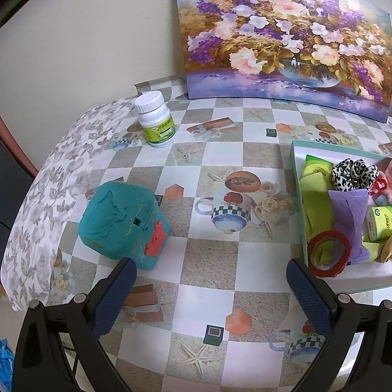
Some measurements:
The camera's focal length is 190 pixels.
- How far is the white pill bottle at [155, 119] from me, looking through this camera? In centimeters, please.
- 29.1 centimeters
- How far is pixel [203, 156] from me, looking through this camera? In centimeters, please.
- 31.1 centimeters
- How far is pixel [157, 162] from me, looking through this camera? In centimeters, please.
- 32.5 centimeters
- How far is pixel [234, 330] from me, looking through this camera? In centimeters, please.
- 16.1 centimeters
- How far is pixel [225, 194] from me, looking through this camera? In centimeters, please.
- 26.1 centimeters
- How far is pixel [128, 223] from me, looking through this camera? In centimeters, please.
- 16.3 centimeters
